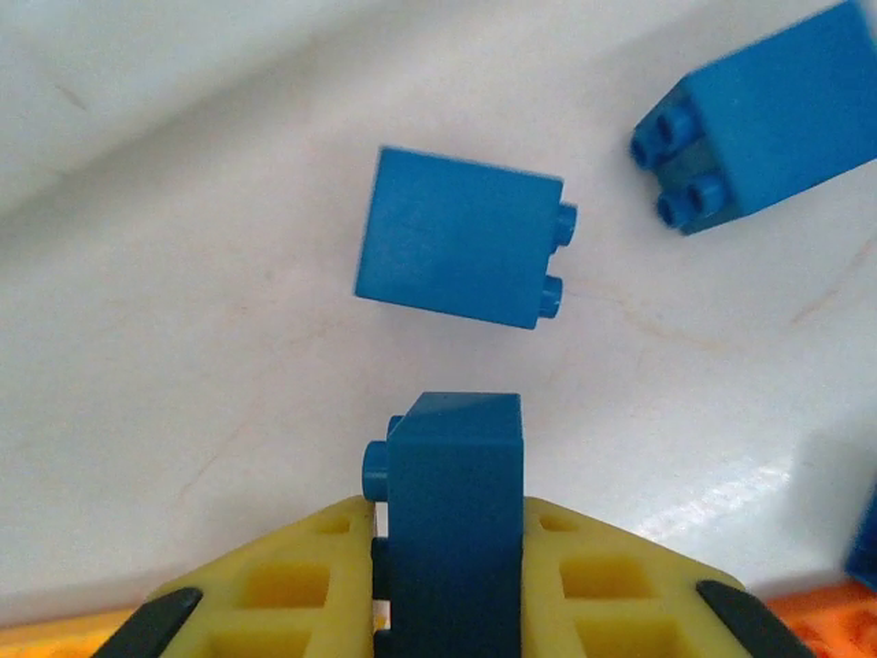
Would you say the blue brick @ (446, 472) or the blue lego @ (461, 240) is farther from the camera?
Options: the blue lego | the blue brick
the blue lego
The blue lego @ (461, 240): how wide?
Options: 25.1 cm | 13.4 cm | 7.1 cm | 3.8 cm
3.8 cm
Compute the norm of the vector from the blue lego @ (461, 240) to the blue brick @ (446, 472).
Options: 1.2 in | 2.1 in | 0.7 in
2.1 in
